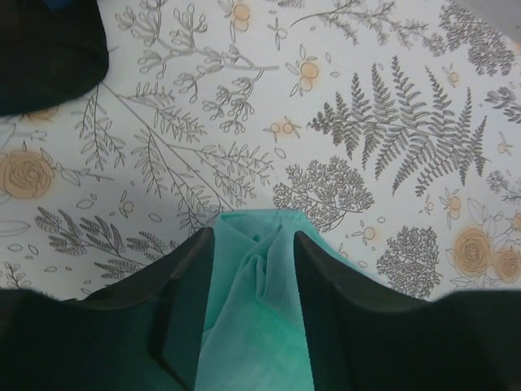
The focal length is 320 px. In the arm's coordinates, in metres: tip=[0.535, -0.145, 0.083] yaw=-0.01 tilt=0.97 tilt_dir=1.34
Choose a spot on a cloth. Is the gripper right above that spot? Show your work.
Cloth: at (254, 350)
Spot straight below the gripper: (233, 233)
Error right in the picture: about 0.007 m
Error up in the picture: about -0.060 m
Picture right, in the arm's axes = (cos(yaw), sin(yaw)) = (cos(-0.01), sin(-0.01)) = (1.000, -0.010)
Picture up, in the arm's axes = (-sin(yaw), cos(yaw)) = (0.010, 1.000)
Move = error right * picture right + error up * picture up = 0.007 * (1.000, -0.010) + (-0.060) * (0.010, 1.000) = (0.006, -0.060) m
Goal = tip + move = (0.535, -0.145) + (0.006, -0.060) = (0.541, -0.205) m
Length of the move = sqrt(0.006^2 + (-0.060)^2) = 0.060 m
Lined up (within 0.02 m)? 0.060 >= 0.02, so no
